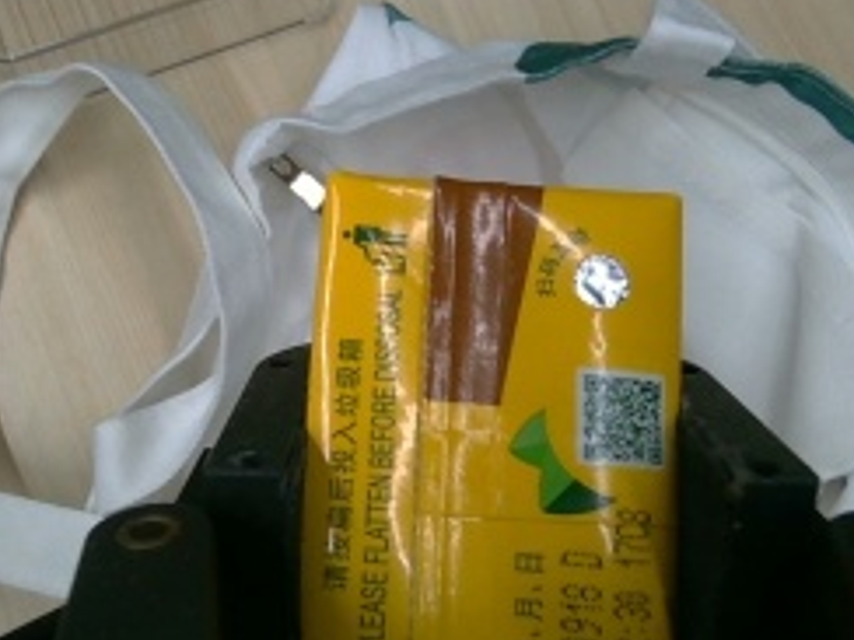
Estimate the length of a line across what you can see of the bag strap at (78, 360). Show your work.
Physical size ≈ 15.1 cm
Opposite edges: (23, 584), (149, 79)
Size in pixels = √((149 − 23)² + (584 − 79)²) = 520 px
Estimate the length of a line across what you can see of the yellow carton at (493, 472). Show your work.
Physical size ≈ 3.4 cm
Opposite edges: (310, 470), (671, 475)
Size in pixels = √((671 − 310)² + (475 − 470)²) = 361 px
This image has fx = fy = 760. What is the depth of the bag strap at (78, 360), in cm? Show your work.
Depth = focal length × physical size / size in pixels = 760 × 15.1 / 520 = 22.1 cm
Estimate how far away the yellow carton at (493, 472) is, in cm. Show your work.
Depth = focal length × physical size / size in pixels = 760 × 3.4 / 361 = 7.2 cm
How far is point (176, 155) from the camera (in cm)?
21.1
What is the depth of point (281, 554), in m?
0.07
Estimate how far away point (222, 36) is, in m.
0.28
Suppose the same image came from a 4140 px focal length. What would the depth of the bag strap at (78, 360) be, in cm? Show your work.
Depth = focal length × physical size / size in pixels = 4140 × 15.1 / 520 = 120.2 cm
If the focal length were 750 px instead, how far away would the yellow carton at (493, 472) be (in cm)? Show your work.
Depth = focal length × physical size / size in pixels = 750 × 3.4 / 361 = 7.1 cm
